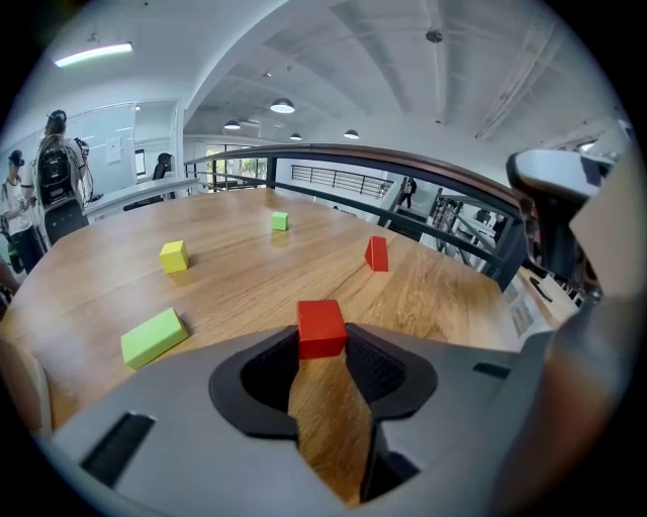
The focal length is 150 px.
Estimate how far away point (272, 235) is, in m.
0.286
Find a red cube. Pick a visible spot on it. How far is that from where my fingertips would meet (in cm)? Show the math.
Where the fingertips would meet: at (330, 322), depth: about 11.0 cm
Red cube: at (320, 328), depth: about 7.5 cm
Ahead = object depth - fingertip depth = 7.5 - 11.0 = -3.5 cm
Right of the fingertips: about -0.8 cm
Down from the fingertips: about -1.3 cm
Distance = sqrt(ahead^2 + right^2 + down^2) = sqrt((-3.5)^2 + (-0.8)^2 + (-1.3)^2) = 3.8 cm
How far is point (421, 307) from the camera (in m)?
0.170
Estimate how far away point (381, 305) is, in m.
0.169
